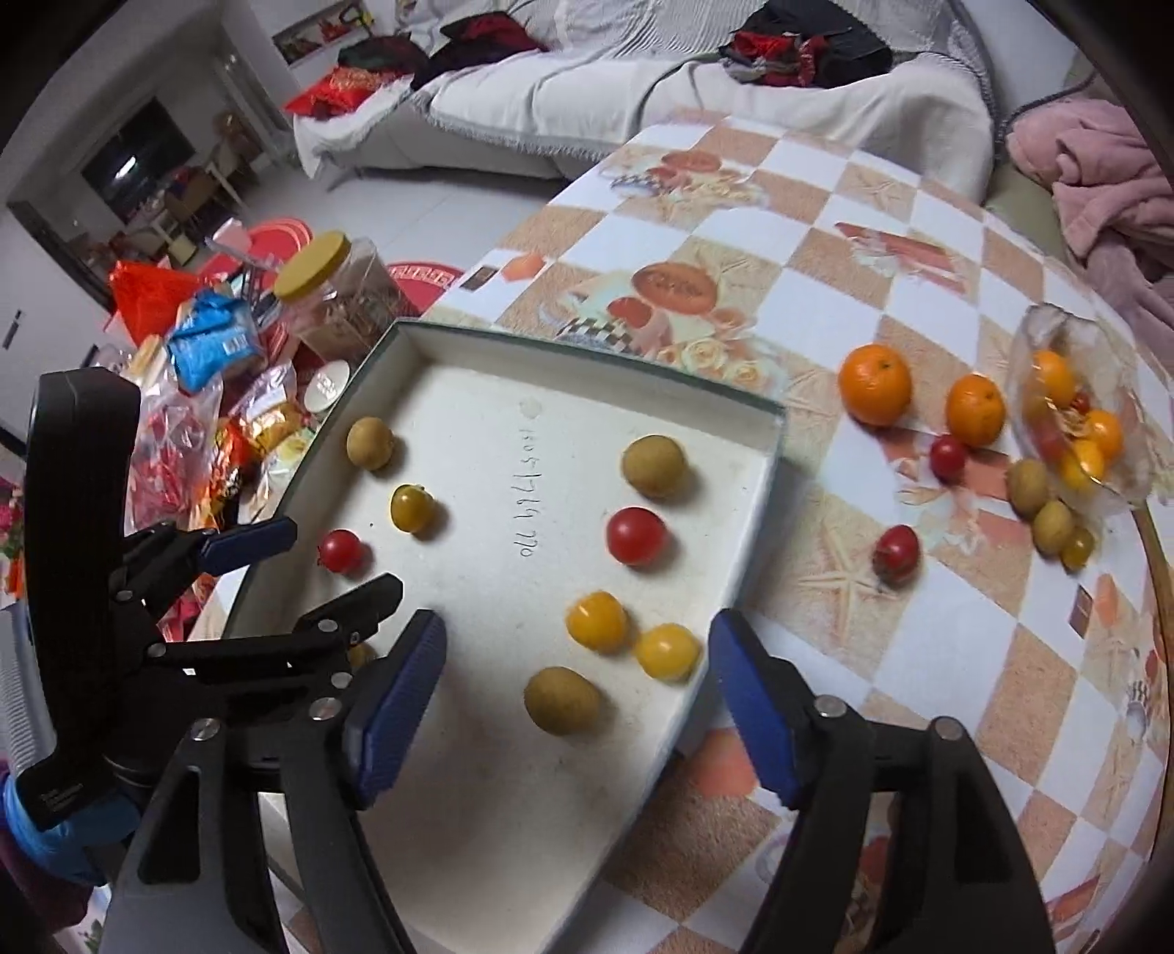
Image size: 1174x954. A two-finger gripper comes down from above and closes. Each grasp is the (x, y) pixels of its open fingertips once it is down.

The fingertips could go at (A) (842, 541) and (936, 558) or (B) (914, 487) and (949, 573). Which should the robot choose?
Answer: A

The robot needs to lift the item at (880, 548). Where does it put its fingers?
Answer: [[868, 513], [911, 601]]

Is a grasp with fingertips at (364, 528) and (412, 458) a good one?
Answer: No

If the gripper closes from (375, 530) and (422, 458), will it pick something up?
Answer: No

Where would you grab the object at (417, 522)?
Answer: [[395, 553], [445, 478]]

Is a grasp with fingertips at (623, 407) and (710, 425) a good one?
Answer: No

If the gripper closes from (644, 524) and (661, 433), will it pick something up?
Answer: No

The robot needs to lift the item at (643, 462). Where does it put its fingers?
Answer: [[609, 460], [701, 489]]

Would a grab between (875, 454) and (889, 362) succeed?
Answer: Yes

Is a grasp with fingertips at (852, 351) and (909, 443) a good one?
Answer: Yes

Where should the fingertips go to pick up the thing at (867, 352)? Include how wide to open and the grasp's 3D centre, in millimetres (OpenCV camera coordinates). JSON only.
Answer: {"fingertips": [[818, 363], [916, 432]], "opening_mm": 60, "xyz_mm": [140, -50, 180]}

